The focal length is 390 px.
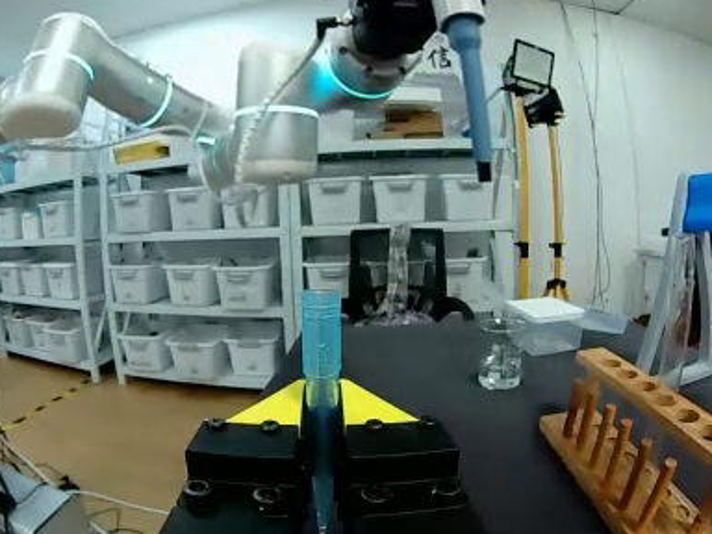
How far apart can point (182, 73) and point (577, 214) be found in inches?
116.22

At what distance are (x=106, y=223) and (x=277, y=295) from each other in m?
1.141

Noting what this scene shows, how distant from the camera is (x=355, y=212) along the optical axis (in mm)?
1940

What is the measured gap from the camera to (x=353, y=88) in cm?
40.4

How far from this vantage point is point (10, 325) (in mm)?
2158

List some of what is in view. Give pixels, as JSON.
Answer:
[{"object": "clear test tube", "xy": [319, 356]}]

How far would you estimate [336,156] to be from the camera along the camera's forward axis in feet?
6.795

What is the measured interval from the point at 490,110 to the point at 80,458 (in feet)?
9.743

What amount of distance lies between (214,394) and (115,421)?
625 mm

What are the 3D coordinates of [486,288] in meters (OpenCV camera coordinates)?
(0.753, 0.128, 2.169)

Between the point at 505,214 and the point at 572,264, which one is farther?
the point at 572,264

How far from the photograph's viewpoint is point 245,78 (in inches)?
15.58

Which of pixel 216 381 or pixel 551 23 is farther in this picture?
pixel 551 23

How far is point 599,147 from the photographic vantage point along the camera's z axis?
231.0cm

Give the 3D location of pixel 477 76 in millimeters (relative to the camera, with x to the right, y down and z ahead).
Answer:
(63, -94, 174)

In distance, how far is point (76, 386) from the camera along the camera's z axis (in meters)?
1.957

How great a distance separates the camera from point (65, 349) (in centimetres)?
205.0

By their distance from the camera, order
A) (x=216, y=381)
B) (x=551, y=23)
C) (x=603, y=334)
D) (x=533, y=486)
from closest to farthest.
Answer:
(x=533, y=486)
(x=603, y=334)
(x=216, y=381)
(x=551, y=23)
